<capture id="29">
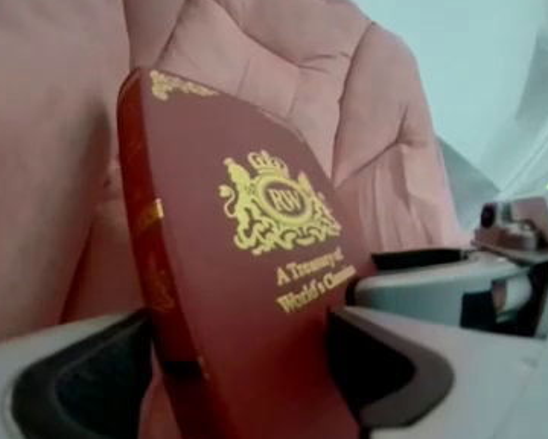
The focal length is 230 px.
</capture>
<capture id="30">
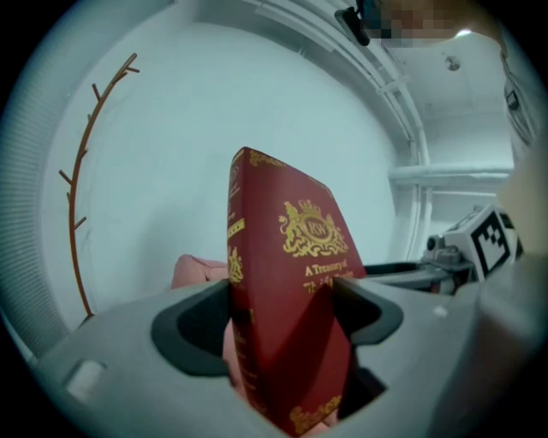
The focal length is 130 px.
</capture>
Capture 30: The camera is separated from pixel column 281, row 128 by 32.7 inches.
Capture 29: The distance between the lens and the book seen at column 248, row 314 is 3.9 inches.
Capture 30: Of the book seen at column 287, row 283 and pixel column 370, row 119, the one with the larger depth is pixel column 370, row 119.
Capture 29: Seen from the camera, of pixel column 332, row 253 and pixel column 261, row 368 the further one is pixel column 332, row 253.
